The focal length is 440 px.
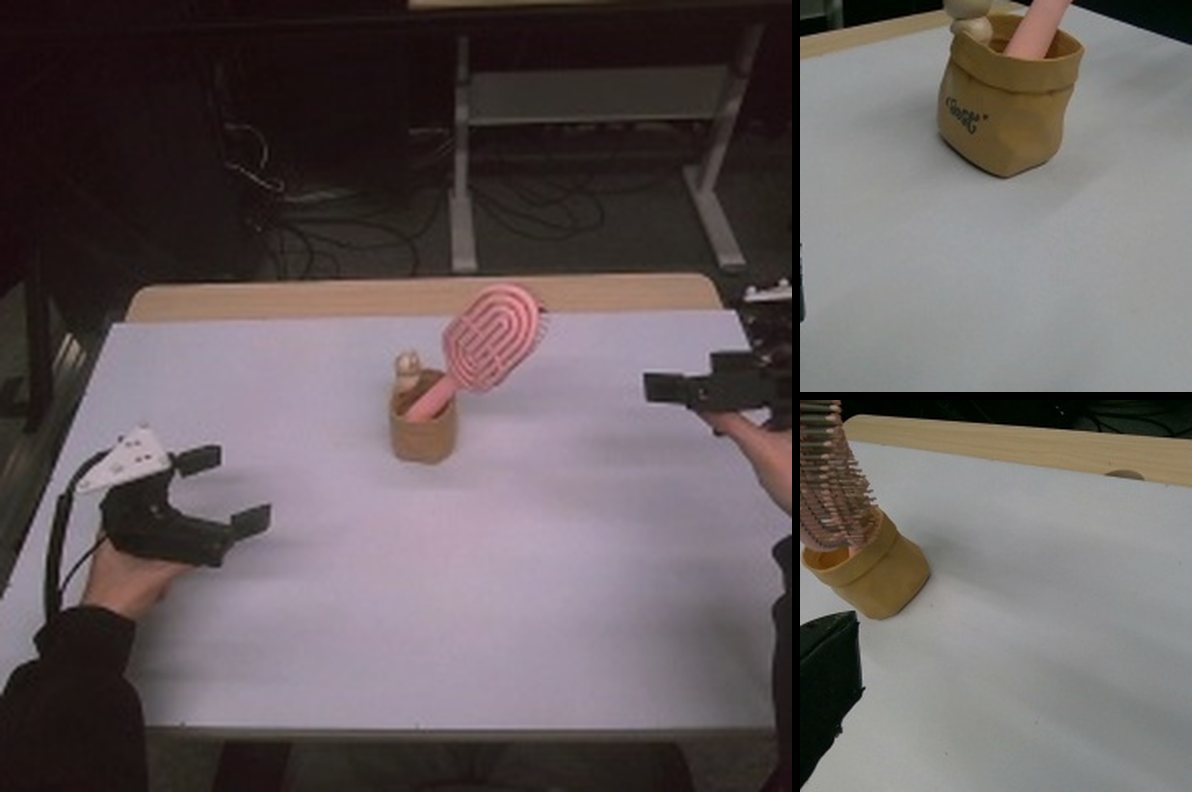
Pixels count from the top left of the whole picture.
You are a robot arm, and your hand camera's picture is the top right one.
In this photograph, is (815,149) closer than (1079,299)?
No

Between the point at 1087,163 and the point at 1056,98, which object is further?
the point at 1087,163

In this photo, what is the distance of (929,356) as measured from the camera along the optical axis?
6.93 inches

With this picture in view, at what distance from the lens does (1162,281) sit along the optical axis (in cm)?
23.2

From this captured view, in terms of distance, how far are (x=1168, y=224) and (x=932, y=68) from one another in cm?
24.5

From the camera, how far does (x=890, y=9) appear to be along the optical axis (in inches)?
76.37

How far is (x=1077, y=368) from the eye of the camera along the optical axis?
0.183 meters

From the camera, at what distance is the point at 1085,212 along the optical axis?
266 mm

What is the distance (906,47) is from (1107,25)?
0.288 metres

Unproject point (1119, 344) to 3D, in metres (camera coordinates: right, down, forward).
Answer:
(0.055, 0.066, 0.196)

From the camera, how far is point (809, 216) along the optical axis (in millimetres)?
228

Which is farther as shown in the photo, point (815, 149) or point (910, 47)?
point (910, 47)

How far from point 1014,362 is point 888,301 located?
6.1 cm

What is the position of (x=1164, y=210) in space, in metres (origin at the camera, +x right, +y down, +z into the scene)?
(0.106, 0.009, 0.282)

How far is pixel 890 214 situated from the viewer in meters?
0.239

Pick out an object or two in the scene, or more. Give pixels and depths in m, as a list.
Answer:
- small tan pouch [1008, 94]: 0.244 m

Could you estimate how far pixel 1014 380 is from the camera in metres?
0.174

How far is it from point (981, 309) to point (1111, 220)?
0.107 metres
